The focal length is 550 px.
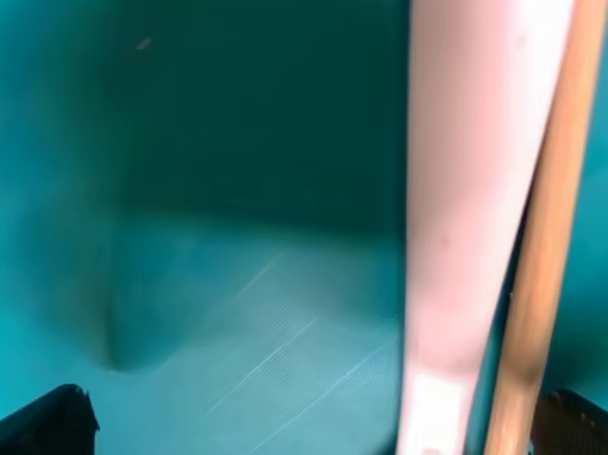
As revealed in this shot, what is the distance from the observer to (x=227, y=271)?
10.1cm

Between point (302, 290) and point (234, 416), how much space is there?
0.104ft

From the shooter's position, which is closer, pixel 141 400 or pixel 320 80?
pixel 320 80

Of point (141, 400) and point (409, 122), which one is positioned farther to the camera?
point (141, 400)

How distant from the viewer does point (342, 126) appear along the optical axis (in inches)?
3.56

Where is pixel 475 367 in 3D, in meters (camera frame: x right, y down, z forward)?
(0.029, 0.024, 0.093)

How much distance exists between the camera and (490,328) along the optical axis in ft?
0.30

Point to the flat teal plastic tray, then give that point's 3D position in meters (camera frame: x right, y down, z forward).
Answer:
(232,100), at (-0.012, -0.021, 0.091)

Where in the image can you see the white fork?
(478, 168)

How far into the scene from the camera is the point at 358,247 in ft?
0.32

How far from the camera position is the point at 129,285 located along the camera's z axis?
104 millimetres

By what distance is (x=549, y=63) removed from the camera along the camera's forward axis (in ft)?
0.24

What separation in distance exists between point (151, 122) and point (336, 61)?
33 millimetres

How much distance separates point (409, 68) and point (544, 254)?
0.120 feet

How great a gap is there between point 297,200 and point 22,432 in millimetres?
53

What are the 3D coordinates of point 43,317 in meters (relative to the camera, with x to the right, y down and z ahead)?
(-0.051, 0.018, 0.108)

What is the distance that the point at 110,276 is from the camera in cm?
10.4

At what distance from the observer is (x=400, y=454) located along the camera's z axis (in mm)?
101
